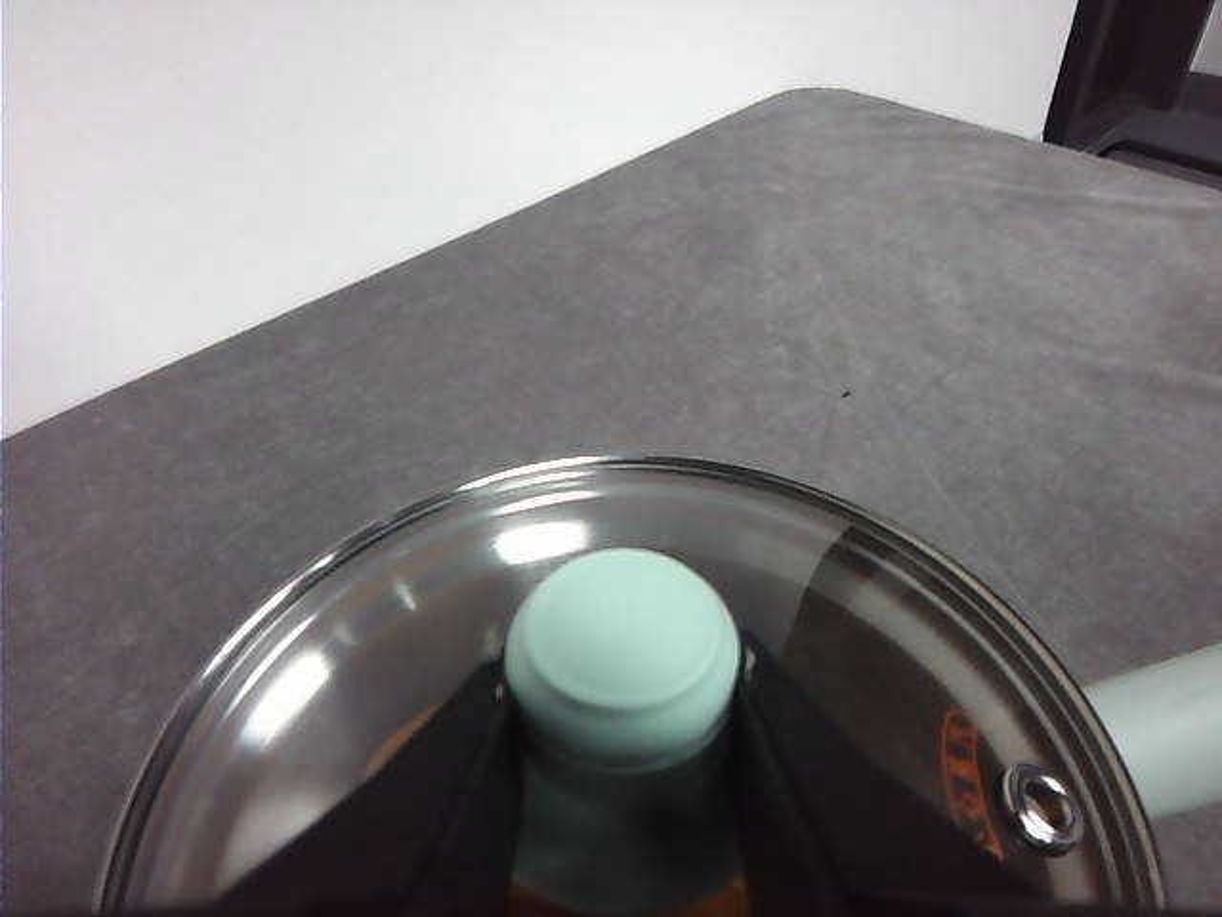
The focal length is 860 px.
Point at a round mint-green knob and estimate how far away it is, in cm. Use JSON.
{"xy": [621, 648], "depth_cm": 10.7}
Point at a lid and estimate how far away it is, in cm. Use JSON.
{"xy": [913, 658], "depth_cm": 16.6}
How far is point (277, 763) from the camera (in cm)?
15.7
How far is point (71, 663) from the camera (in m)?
0.334
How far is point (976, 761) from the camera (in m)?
0.151
